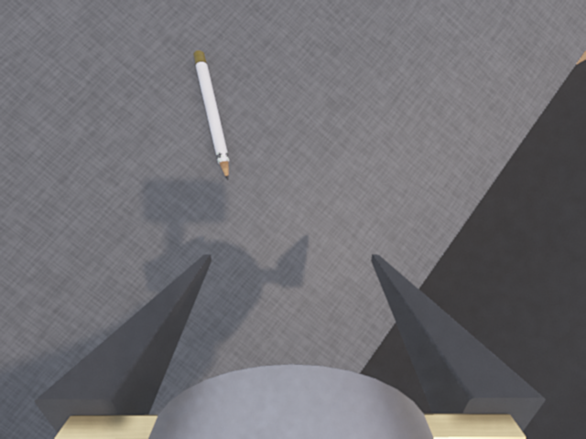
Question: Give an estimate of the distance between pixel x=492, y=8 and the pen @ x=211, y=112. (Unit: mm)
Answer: 336 millimetres

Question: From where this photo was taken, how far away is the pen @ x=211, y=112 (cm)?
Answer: 23 centimetres

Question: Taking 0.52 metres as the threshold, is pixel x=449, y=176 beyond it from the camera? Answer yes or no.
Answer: no

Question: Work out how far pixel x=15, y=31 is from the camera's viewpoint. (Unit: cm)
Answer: 23 centimetres

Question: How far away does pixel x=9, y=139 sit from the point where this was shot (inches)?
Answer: 9 inches

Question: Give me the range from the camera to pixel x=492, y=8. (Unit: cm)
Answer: 28 centimetres

